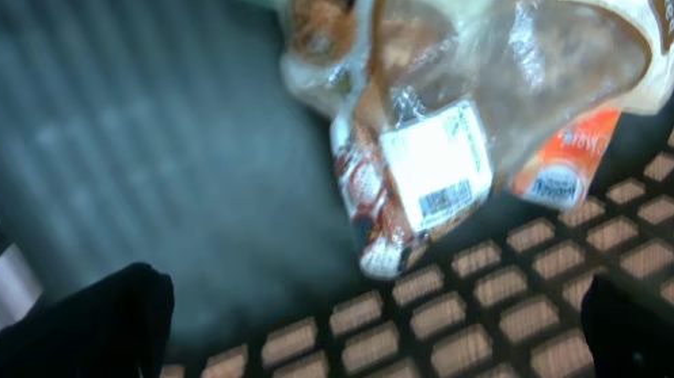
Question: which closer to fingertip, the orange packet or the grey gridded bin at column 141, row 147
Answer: grey gridded bin

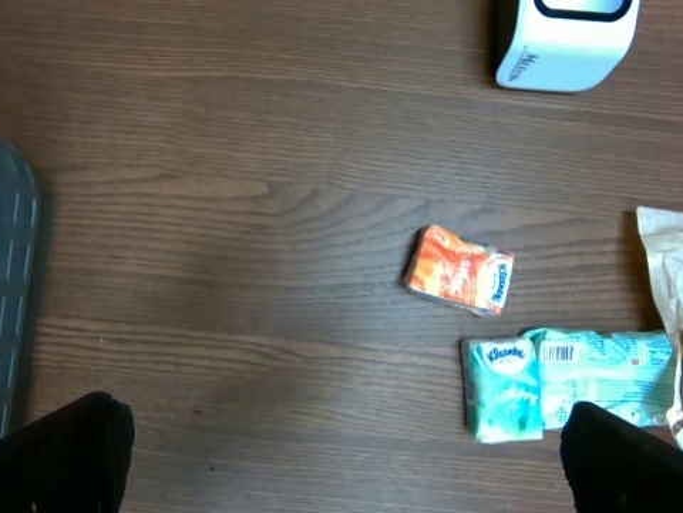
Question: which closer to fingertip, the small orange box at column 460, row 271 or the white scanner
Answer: small orange box

